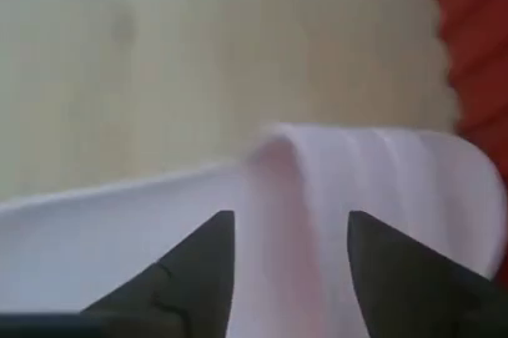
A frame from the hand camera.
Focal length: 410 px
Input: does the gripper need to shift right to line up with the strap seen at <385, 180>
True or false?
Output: True.
